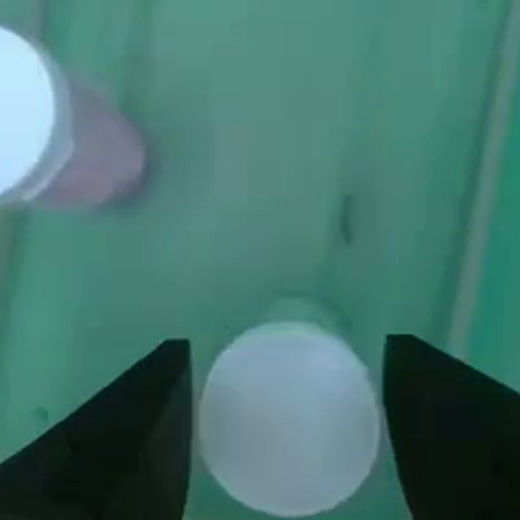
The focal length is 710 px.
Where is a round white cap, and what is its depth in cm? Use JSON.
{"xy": [287, 409], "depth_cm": 9.4}
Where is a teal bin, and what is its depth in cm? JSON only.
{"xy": [379, 27], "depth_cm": 15.9}
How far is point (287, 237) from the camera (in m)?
0.162
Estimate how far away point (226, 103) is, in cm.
16.4
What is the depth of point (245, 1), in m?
0.163
